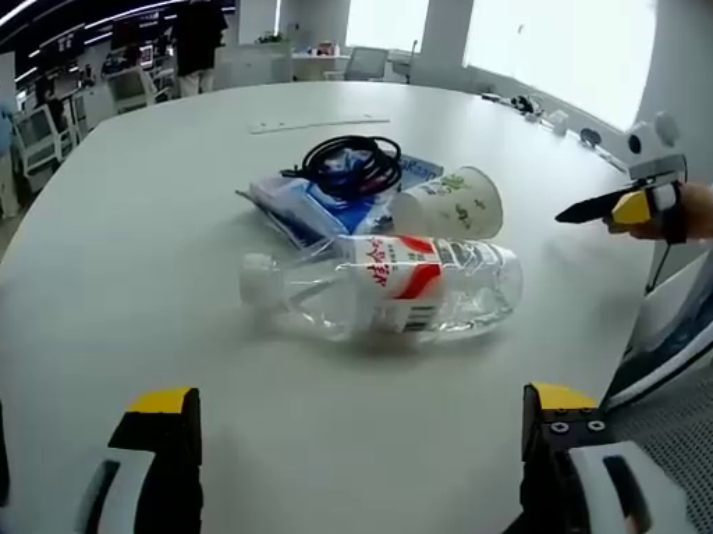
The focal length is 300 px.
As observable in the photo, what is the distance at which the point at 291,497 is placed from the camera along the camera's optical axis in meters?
0.108

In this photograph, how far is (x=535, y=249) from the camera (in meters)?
0.278

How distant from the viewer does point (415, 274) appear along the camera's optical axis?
0.155m

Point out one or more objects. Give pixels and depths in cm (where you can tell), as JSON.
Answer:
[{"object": "blue packet", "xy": [309, 203], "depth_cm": 20.4}, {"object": "coiled black cable", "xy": [348, 162]}, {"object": "white table", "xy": [116, 251], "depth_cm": 21.2}, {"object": "clear plastic bottle", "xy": [389, 291]}, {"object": "paper cup", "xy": [450, 206], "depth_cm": 22.0}]

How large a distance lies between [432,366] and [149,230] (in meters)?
0.281

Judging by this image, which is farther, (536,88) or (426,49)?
(426,49)

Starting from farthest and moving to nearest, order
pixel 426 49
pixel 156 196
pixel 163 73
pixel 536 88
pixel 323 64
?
pixel 323 64
pixel 426 49
pixel 163 73
pixel 536 88
pixel 156 196

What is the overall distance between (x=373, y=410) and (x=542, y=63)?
279.8cm

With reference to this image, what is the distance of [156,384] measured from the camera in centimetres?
13.7

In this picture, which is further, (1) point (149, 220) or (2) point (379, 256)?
(1) point (149, 220)

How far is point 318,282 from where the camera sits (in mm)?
203

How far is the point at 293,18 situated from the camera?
4.201 m

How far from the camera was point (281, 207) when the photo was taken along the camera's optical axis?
0.217m

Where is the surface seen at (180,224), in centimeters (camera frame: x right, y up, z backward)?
(-17.4, 4.1, -25.0)

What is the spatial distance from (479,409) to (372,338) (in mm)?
82

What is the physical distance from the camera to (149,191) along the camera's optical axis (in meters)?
0.292

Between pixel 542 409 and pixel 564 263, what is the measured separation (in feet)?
0.842

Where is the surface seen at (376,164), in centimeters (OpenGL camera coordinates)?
(2.0, 10.3, -28.3)
